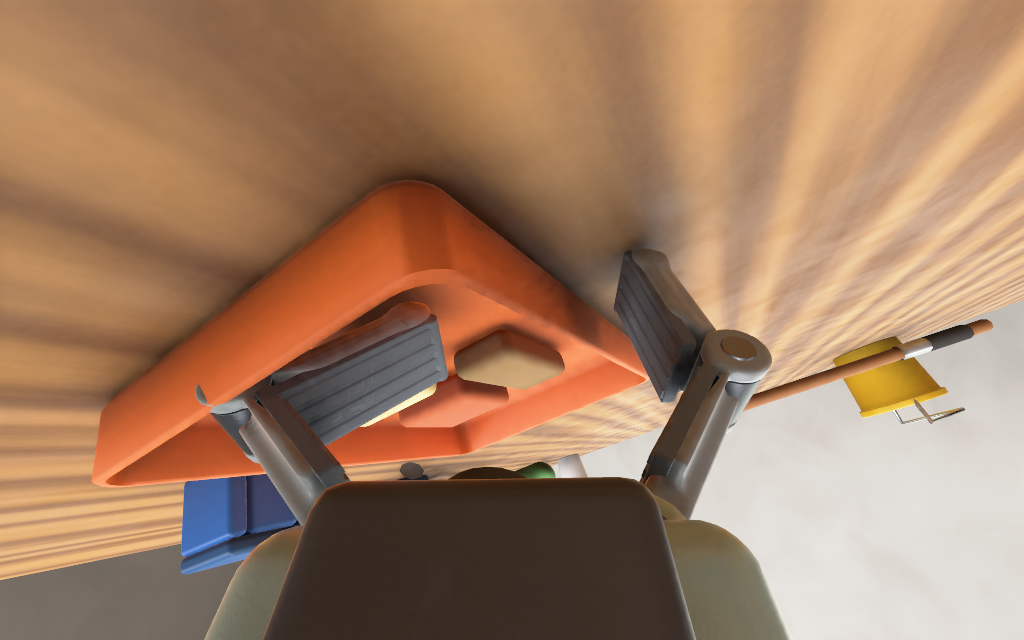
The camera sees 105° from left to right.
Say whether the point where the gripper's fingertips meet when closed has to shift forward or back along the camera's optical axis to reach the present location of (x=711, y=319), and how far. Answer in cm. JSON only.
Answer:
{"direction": "forward", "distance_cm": 9.9}

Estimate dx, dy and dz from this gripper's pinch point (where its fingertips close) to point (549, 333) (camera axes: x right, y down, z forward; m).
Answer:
(0.018, 0.017, 0.033)

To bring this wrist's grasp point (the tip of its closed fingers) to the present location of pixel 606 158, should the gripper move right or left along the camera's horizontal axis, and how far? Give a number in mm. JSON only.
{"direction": "right", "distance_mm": 23}

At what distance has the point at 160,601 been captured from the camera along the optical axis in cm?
292.5

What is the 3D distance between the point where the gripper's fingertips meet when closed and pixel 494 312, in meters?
0.009

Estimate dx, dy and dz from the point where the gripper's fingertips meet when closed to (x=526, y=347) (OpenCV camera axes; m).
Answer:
(0.008, 0.022, 0.016)

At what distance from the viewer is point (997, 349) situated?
1744 mm

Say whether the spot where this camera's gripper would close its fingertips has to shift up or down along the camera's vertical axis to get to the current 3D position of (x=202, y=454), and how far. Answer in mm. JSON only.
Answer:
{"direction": "down", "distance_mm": 57}

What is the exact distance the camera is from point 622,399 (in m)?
0.409

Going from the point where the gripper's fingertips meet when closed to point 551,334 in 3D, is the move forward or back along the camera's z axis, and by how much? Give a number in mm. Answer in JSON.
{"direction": "forward", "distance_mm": 35}

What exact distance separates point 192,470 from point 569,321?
5.19 inches

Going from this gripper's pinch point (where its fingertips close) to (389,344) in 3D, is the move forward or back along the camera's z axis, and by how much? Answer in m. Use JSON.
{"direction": "back", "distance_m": 0.035}

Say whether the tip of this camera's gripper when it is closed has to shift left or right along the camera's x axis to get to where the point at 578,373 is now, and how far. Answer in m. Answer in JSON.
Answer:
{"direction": "right", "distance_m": 0.041}

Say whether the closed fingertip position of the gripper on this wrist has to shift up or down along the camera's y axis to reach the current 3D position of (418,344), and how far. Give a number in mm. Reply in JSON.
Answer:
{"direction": "down", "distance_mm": 18}

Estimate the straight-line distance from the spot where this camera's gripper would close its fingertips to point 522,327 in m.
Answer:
0.024

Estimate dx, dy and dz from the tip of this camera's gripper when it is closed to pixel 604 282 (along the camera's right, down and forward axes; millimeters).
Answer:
(36, -3, 11)

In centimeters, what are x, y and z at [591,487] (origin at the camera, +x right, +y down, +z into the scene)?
(0.7, 1.5, 3.5)

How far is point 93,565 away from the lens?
107.36 inches

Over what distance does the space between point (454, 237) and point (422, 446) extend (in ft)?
0.594

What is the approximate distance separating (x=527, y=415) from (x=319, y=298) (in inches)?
7.24
